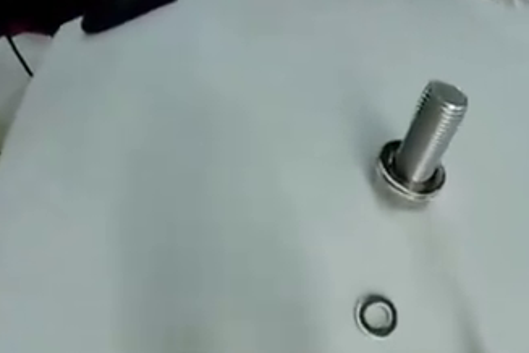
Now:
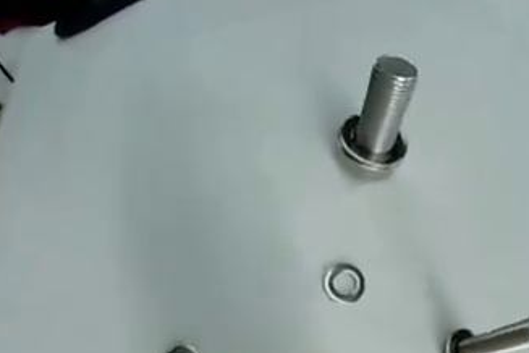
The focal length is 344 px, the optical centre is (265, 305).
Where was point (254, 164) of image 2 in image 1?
[287, 182]
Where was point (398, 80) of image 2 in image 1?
[449, 107]
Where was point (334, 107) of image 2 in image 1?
[371, 131]
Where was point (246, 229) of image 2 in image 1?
[276, 250]
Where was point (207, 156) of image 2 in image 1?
[237, 169]
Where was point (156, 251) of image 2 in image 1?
[176, 265]
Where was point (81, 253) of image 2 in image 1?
[94, 259]
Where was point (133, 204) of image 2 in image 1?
[154, 213]
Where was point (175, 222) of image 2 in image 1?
[199, 236]
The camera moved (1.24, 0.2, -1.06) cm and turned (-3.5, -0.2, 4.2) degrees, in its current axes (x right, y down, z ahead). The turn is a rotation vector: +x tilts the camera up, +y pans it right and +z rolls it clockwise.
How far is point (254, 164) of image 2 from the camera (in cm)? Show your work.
In image 1: (287, 182)
Lens distortion: too large to triangulate
Depth by eye: about 17.2 cm
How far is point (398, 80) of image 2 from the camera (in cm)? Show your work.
In image 1: (449, 107)
Lens distortion: too large to triangulate
Depth by eye: about 10.6 cm
